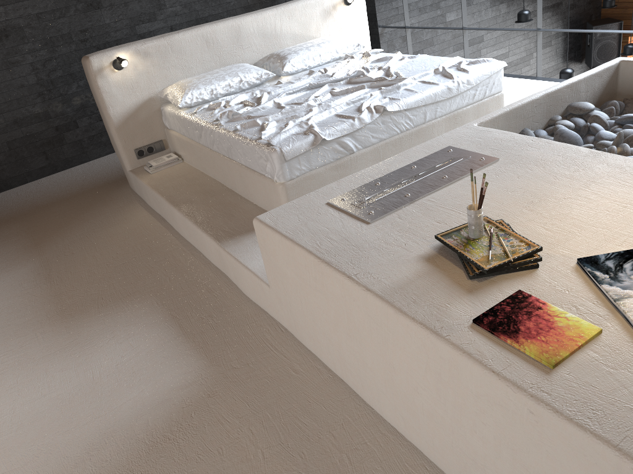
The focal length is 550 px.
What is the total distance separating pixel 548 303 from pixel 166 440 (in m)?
1.48

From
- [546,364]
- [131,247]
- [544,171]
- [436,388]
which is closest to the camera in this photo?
[546,364]

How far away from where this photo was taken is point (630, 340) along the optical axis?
4.32 feet

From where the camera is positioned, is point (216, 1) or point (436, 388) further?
point (216, 1)

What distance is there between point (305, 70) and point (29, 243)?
99.3 inches

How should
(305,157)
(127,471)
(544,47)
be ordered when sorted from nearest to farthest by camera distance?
(127,471), (305,157), (544,47)

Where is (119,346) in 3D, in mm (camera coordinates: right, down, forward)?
(-969, 546, 2698)

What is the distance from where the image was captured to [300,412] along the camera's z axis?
2096mm

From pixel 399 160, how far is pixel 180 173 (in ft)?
6.98

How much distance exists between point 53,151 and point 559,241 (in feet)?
16.7

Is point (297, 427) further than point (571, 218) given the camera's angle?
Yes

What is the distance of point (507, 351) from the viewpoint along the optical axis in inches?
53.6

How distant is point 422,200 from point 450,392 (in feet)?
2.89

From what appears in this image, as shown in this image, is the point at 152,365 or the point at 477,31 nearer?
the point at 152,365

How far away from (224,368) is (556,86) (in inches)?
93.5

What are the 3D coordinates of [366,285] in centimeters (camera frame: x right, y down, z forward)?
(16, 16, 173)

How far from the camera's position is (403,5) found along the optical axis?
21.3 ft

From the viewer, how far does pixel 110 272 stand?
3404mm

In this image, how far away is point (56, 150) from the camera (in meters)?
5.45

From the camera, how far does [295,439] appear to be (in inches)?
78.2

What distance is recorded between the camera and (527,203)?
1995mm

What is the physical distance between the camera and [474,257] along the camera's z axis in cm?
169

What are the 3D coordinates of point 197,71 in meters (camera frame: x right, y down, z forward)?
(-0.98, -1.35, 4.52)
